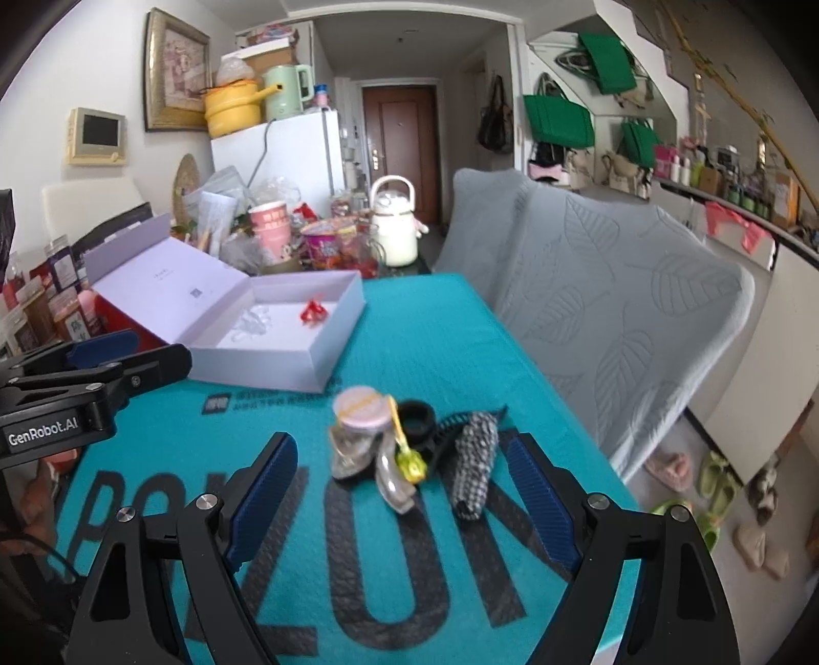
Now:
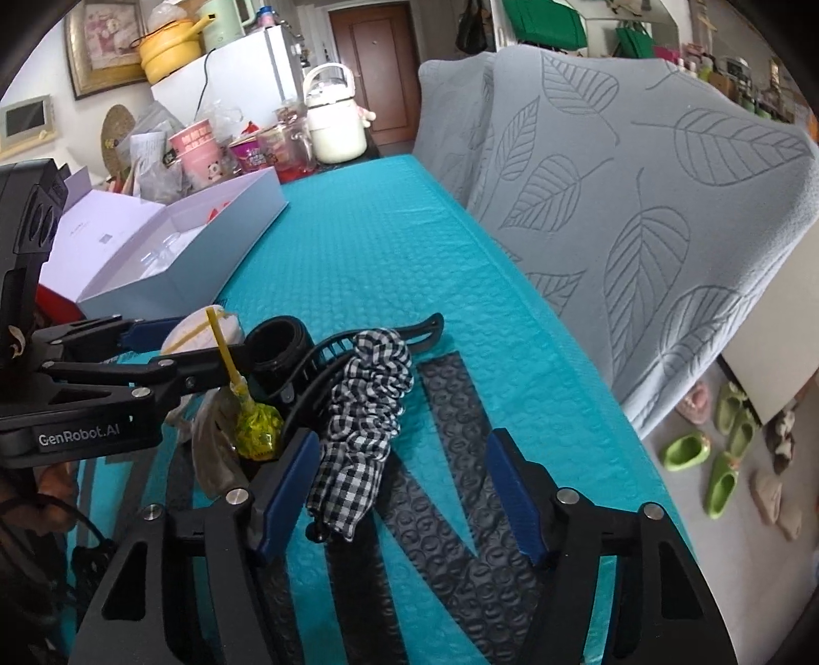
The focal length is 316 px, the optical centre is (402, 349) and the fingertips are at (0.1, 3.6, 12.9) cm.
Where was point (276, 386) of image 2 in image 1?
[418, 442]
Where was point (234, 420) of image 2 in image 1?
[395, 458]
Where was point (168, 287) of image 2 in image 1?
[304, 365]
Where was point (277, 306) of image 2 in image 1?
[390, 391]
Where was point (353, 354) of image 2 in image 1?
[466, 424]
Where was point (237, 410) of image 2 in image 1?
[397, 452]
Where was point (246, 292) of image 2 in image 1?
[358, 377]
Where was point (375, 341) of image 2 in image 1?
[481, 418]
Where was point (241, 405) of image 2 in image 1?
[401, 450]
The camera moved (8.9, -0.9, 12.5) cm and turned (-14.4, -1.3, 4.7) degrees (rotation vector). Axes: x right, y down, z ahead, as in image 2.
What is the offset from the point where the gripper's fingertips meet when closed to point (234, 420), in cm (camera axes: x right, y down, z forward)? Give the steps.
In image 1: (395, 458)
Lens distortion: too large to triangulate
Estimated depth ≈ 13.4 cm
Right of the camera ≈ -8.1 cm
Down from the camera ≈ 3.4 cm
From the fingertips = (right, down, depth) - fingertips = (-8.1, 3.4, 13.4) - (0.1, 3.6, 12.9) = (-8.2, -0.2, 0.5) cm
Between the fingers? no
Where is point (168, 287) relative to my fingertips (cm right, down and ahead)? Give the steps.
In image 1: (304, 365)
Lens distortion: too large to triangulate
Estimated depth ≈ 20.1 cm
Right of the camera ≈ -19.0 cm
Down from the camera ≈ -5.0 cm
From the fingertips = (right, down, depth) - fingertips = (-19.0, -5.0, 20.1) - (0.1, 3.6, 12.9) = (-19.1, -8.6, 7.2) cm
Between the fingers? no
